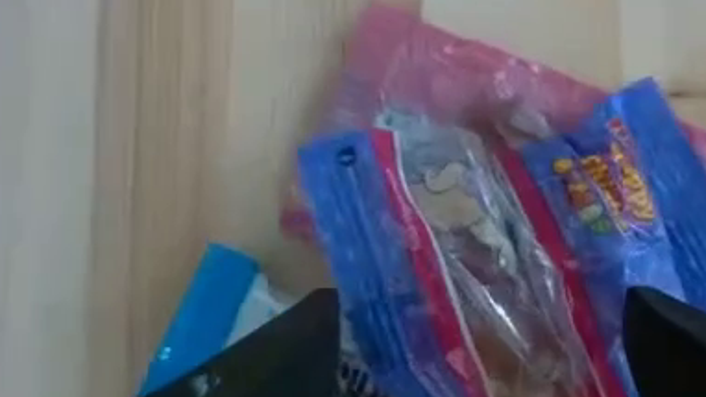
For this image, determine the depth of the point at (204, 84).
14.3 centimetres
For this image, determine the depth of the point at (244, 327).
12.1 centimetres
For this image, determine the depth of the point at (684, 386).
8.0 centimetres
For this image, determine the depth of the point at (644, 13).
13.2 centimetres
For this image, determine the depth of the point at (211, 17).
14.5 centimetres
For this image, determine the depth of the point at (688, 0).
13.1 centimetres
